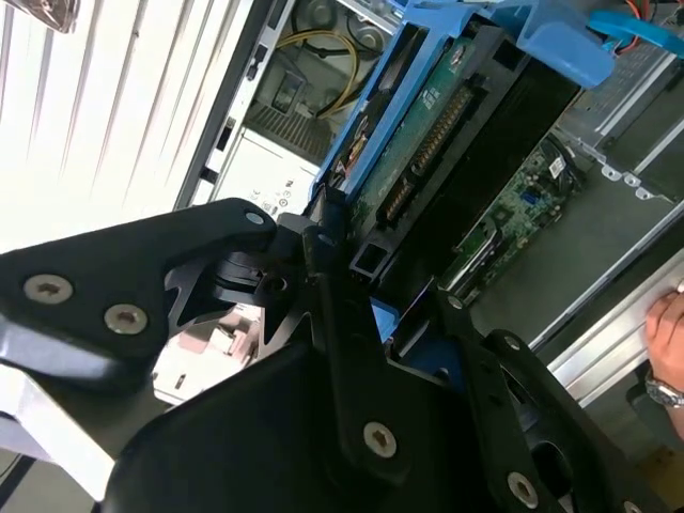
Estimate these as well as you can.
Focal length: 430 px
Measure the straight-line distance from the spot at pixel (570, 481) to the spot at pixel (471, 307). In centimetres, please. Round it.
48 cm
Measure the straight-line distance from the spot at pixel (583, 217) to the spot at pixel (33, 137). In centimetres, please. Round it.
62 cm
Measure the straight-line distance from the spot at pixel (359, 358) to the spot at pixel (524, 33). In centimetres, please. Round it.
8 cm
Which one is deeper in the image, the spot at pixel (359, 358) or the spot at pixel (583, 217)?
The spot at pixel (583, 217)
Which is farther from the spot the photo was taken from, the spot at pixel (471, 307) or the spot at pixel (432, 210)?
The spot at pixel (471, 307)
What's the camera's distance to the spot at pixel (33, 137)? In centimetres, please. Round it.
49 cm
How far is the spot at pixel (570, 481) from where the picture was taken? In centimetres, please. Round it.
9 cm
